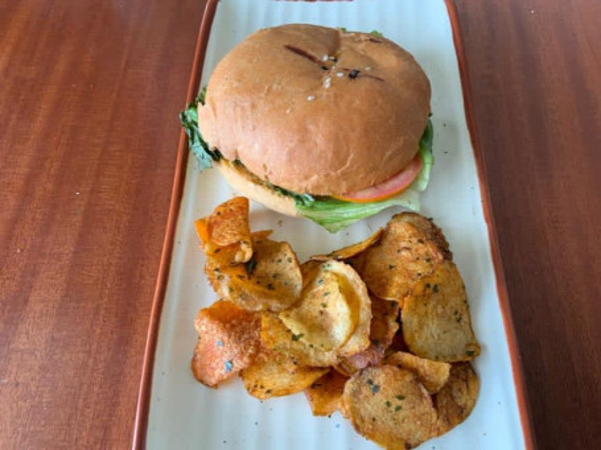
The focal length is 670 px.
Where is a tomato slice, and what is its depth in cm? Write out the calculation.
Location: (386, 185)
Edges: (341, 199), (420, 169)
Size in the image = √((420 - 341)² + (199 - 169)²) = 85 px
Real size ≈ 4.4 cm
Distance from the camera = focal length × real size / size in the image = 670 × 4.4 / 85 = 34.7 cm
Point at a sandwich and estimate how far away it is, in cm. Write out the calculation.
Location: (317, 124)
Edges: (190, 106), (431, 140)
Size in the image = √((431 - 190)² + (140 - 106)²) = 243 px
Real size ≈ 12.4 cm
Distance from the camera = focal length × real size / size in the image = 670 × 12.4 / 243 = 34.2 cm
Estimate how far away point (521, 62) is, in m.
0.441
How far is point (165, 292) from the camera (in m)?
0.339
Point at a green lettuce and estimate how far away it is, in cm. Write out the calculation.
Location: (320, 205)
Edges: (190, 149), (418, 205)
Size in the image = √((418 - 190)² + (205 - 149)²) = 235 px
Real size ≈ 12.2 cm
Distance from the camera = focal length × real size / size in the image = 670 × 12.2 / 235 = 34.8 cm
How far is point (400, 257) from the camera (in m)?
0.330
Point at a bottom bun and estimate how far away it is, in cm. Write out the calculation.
Location: (255, 189)
Edges: (214, 162), (297, 215)
Size in the image = √((297 - 214)² + (215 - 162)²) = 98 px
Real size ≈ 5.2 cm
Distance from the camera = focal length × real size / size in the image = 670 × 5.2 / 98 = 35.6 cm
